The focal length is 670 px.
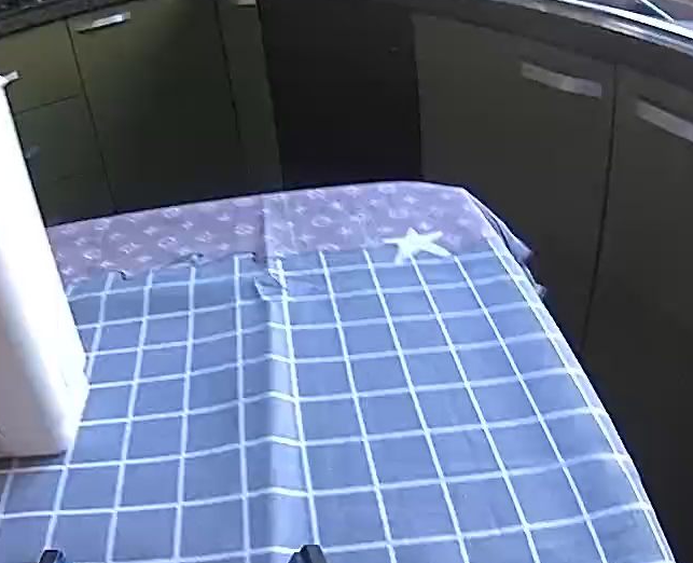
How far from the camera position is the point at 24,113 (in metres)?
1.552

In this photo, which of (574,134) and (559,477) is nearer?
(559,477)

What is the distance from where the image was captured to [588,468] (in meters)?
0.252

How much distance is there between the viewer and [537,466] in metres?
0.255

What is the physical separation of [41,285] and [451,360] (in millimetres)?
186

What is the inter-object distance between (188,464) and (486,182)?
800mm

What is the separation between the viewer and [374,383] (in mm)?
301

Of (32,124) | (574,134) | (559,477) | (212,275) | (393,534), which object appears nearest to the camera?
(393,534)

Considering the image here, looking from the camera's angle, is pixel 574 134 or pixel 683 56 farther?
pixel 574 134

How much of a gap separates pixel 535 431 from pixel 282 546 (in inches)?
4.65

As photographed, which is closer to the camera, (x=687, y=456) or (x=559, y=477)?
(x=559, y=477)

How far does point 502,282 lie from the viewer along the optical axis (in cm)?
37.0

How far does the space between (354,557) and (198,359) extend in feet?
0.454

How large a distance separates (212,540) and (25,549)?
2.97 inches

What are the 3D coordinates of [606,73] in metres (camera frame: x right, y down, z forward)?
(0.304, -0.242, 0.694)

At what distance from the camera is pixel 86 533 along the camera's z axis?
0.227 meters

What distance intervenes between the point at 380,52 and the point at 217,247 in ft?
2.603

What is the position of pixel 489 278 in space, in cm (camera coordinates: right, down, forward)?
(8.2, -0.4, 37.3)

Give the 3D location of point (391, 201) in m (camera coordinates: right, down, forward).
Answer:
(0.033, -0.056, 0.463)

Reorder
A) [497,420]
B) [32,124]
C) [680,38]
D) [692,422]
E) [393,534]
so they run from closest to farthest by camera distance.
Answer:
[393,534]
[497,420]
[680,38]
[692,422]
[32,124]

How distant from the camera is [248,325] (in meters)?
0.339

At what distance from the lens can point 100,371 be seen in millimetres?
316

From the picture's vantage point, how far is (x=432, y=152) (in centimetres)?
108.3
